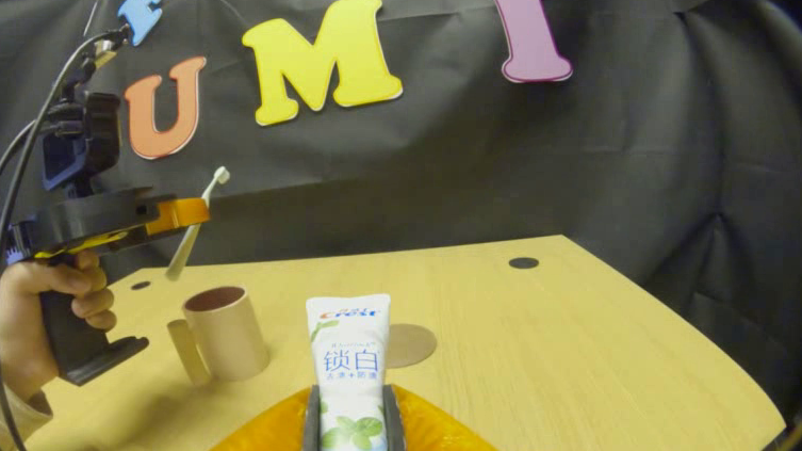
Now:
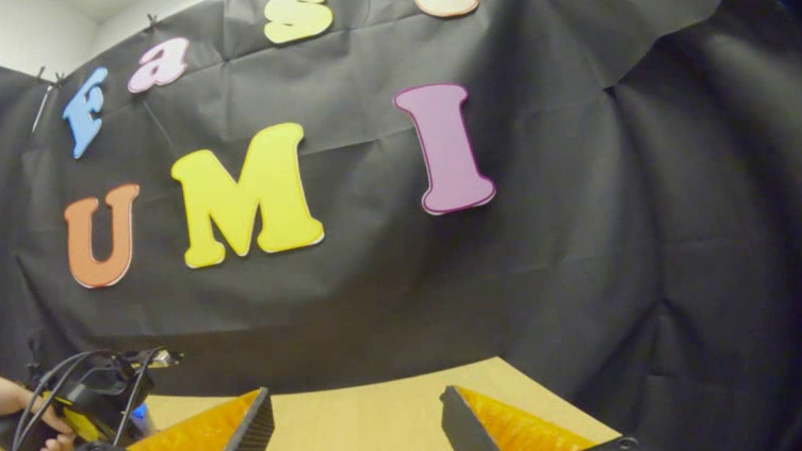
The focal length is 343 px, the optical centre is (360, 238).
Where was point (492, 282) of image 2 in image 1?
[565, 156]
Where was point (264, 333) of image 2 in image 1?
[335, 191]
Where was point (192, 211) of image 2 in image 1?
[264, 72]
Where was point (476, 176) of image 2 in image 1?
[555, 55]
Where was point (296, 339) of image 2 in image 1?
[368, 198]
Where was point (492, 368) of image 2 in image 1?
[558, 244]
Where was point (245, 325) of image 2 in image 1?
[316, 183]
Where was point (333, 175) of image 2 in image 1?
[412, 40]
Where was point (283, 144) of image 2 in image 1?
[361, 11]
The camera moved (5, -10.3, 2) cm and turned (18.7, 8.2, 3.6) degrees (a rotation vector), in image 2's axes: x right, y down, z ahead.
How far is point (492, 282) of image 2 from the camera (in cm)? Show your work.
Same point in image 1: (565, 156)
Lens distortion: too large to triangulate
Depth by eye: about 64.0 cm
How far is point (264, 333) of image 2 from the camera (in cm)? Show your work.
Same point in image 1: (335, 191)
Lens distortion: too large to triangulate
Depth by eye: about 70.0 cm
